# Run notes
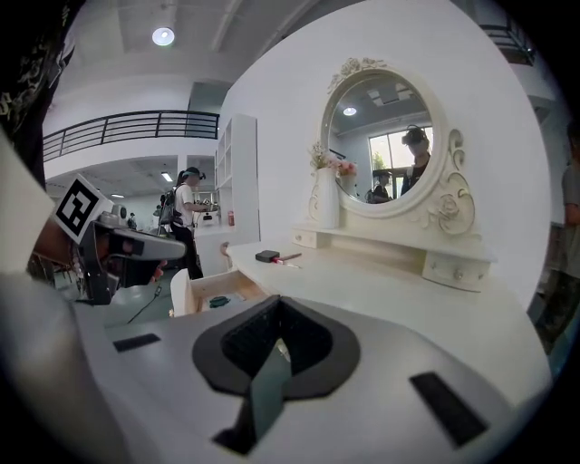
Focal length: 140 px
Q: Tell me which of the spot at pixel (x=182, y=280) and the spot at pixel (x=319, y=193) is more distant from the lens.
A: the spot at pixel (x=319, y=193)
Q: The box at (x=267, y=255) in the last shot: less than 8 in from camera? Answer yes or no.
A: no
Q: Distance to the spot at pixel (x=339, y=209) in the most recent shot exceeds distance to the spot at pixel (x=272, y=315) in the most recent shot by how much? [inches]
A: 17.9 in
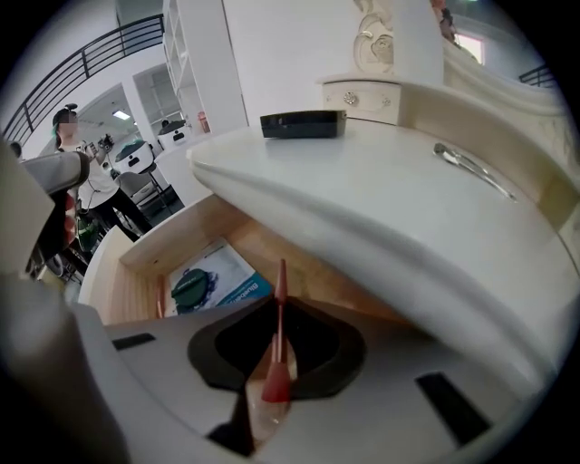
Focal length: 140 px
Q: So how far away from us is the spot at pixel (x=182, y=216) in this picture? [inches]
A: 6.7 in
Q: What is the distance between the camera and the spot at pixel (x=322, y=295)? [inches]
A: 5.7 in
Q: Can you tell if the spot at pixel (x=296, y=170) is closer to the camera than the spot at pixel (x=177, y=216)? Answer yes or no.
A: yes
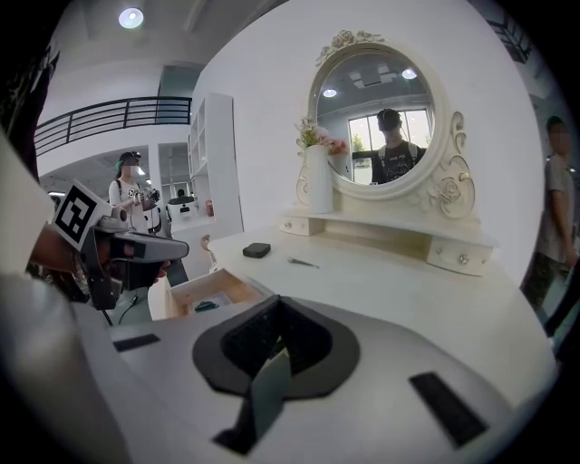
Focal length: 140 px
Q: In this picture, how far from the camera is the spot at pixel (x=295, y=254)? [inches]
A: 15.3 in
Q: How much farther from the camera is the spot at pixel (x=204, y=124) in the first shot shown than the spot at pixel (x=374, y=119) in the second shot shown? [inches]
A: 98.6 in
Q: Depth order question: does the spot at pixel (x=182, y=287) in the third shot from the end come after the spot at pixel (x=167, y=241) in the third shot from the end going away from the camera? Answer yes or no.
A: yes
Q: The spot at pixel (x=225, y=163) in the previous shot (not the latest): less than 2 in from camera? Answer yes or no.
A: no
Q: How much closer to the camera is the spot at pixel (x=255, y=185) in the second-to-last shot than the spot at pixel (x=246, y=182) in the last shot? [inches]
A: 37.7 in
